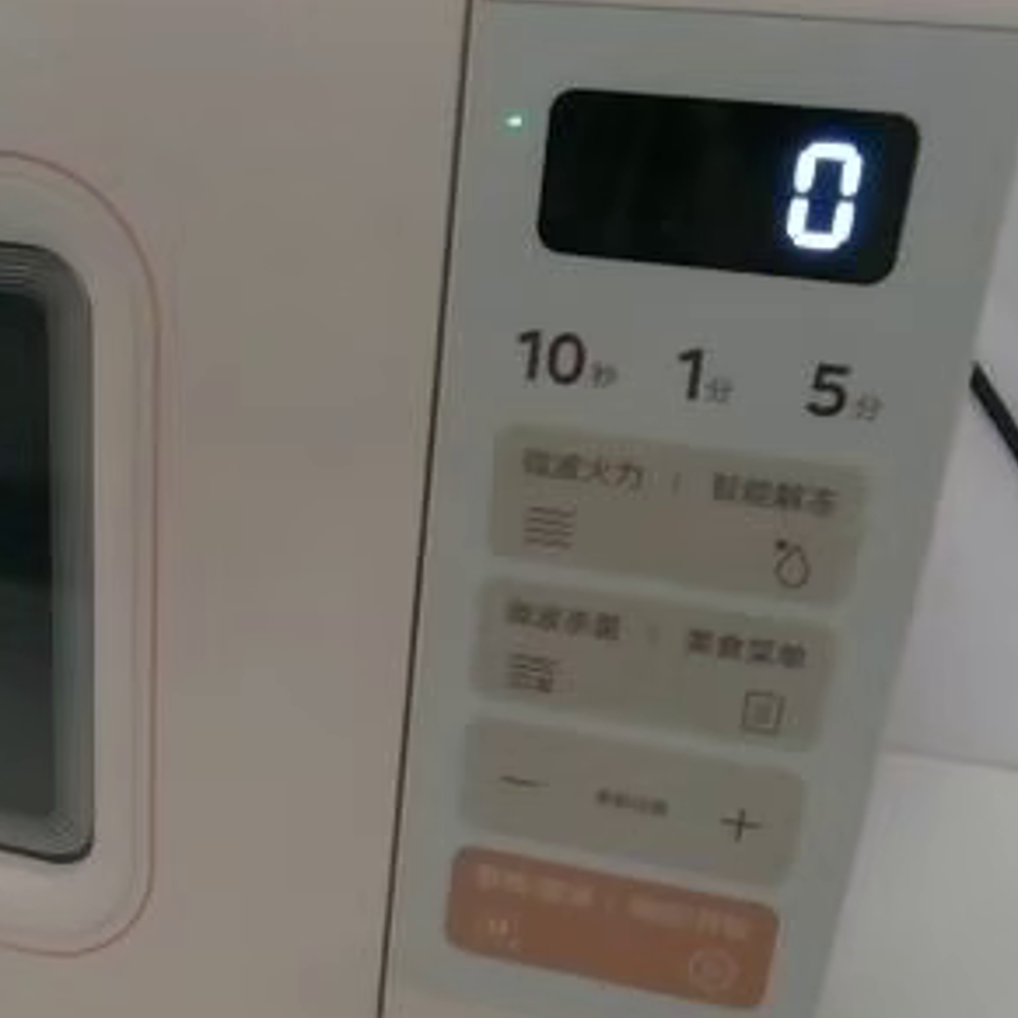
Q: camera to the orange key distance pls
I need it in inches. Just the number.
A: 9.8
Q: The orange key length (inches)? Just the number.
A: 2.3
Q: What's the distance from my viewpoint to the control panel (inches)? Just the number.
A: 8.6
